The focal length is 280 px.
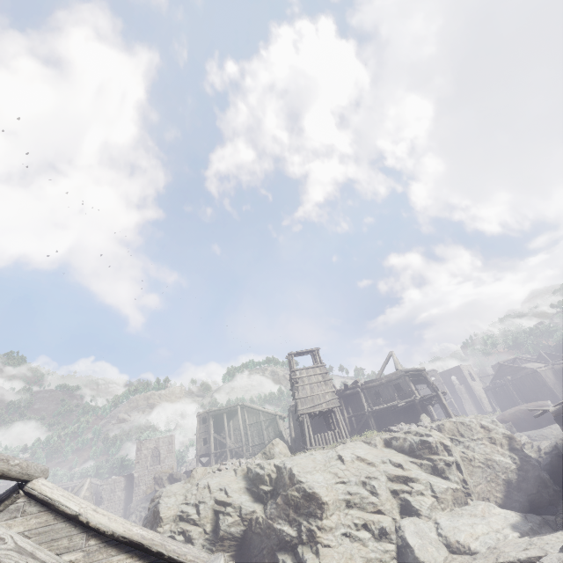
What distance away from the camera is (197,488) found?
1625 centimetres

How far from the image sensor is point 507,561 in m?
9.70

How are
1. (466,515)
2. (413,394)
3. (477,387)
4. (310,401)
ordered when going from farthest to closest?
(477,387) → (413,394) → (310,401) → (466,515)

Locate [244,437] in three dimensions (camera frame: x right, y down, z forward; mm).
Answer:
(-5386, 23037, 41531)

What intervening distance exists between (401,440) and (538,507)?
8180mm

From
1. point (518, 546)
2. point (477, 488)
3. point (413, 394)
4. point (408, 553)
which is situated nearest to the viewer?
point (518, 546)

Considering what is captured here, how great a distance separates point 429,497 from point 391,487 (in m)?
2.02

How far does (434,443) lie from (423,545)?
623 centimetres

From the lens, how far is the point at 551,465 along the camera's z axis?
19.8 m

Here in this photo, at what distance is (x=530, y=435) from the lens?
3247 centimetres

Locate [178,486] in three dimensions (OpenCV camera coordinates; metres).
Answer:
(-6.16, 12.19, 16.78)

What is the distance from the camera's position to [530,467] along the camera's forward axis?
17.4m

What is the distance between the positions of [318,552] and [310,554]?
412 mm

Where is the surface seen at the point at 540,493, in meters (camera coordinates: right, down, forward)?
(15.43, 12.60, 16.77)

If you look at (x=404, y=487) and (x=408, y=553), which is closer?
(x=408, y=553)

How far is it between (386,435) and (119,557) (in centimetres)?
1784

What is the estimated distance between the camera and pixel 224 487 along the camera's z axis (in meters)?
15.7

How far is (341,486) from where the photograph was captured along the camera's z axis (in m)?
14.5

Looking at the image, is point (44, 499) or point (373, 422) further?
point (373, 422)

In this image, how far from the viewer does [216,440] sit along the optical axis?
1640 inches

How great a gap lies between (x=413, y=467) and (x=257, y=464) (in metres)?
9.21

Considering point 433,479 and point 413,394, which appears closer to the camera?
point 433,479

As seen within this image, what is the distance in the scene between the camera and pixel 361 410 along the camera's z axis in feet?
102
